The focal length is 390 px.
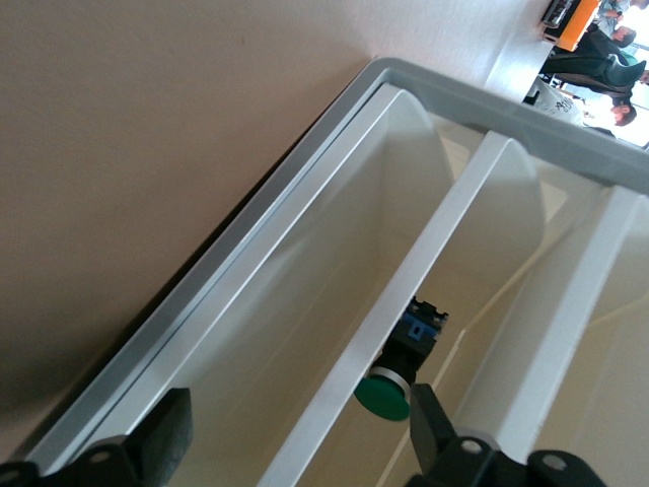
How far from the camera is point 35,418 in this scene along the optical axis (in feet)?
0.497

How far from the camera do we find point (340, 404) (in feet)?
0.500

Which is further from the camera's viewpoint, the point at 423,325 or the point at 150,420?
the point at 423,325

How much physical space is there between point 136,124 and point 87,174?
0.069ft

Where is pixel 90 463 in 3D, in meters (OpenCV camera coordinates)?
(-0.062, 0.056, 0.102)

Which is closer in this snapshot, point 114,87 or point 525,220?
point 114,87

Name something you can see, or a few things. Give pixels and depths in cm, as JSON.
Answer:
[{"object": "green-capped button", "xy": [386, 393], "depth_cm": 22.2}]

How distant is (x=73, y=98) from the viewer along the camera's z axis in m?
0.102

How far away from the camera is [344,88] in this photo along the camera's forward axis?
222 millimetres

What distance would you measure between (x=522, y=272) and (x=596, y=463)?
110 millimetres

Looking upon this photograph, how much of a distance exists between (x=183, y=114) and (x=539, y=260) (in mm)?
212

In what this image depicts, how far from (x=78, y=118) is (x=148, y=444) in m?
0.096

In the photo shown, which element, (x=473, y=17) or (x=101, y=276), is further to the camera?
(x=473, y=17)

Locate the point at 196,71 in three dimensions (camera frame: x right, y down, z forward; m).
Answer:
(-0.044, -0.059, 0.130)

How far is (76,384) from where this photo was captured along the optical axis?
0.160 metres

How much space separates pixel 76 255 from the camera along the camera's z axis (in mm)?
128

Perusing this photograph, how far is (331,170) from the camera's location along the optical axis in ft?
0.656

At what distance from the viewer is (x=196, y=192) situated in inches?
6.37
